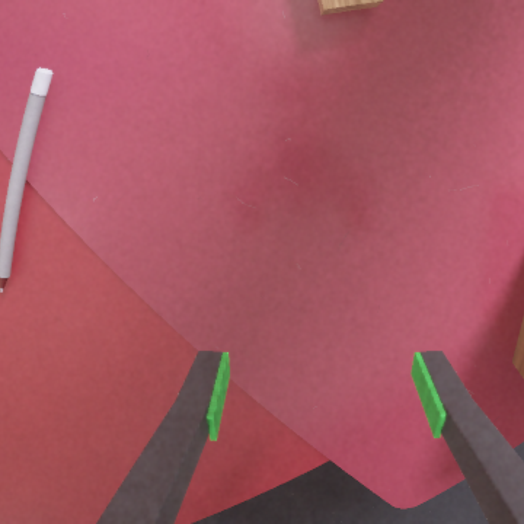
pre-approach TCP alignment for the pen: Left: 15 cm / up: 6 cm.
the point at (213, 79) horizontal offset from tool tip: Left: 5 cm.
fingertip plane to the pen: 7 cm.
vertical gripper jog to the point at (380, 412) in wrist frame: Down: 9 cm.
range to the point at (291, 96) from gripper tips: 12 cm.
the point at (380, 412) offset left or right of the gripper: Right: 4 cm.
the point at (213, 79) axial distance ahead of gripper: 8 cm.
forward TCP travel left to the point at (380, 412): 8 cm.
